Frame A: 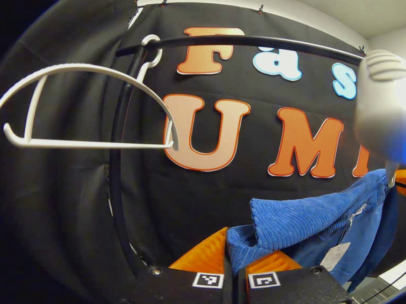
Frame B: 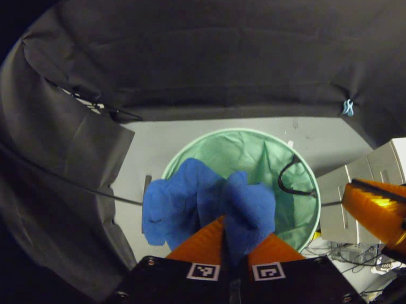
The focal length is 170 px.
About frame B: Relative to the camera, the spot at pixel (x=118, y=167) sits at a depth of 32.7 inches.
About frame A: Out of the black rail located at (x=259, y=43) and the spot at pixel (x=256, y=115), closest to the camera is the black rail located at (x=259, y=43).
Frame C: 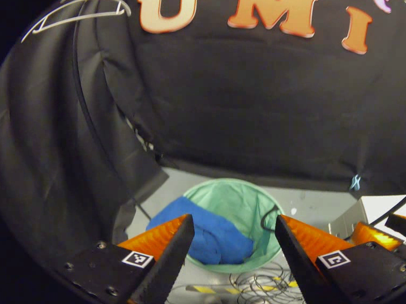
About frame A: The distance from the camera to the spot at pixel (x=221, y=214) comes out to 26.3 inches.
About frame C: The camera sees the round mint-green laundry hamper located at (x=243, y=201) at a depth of 26.8 inches.
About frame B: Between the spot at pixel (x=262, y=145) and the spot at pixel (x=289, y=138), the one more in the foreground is the spot at pixel (x=262, y=145).
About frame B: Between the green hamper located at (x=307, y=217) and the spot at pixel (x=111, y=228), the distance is 34.2 inches.
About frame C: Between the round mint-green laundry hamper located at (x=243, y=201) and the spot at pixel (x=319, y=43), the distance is 32.7 inches.
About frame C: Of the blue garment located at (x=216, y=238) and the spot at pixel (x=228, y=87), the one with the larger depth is the spot at pixel (x=228, y=87).
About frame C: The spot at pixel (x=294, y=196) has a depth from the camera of 40.4 inches.
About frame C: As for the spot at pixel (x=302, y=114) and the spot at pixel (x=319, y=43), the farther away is the spot at pixel (x=302, y=114).
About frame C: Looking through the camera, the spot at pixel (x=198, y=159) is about 44.6 inches away.
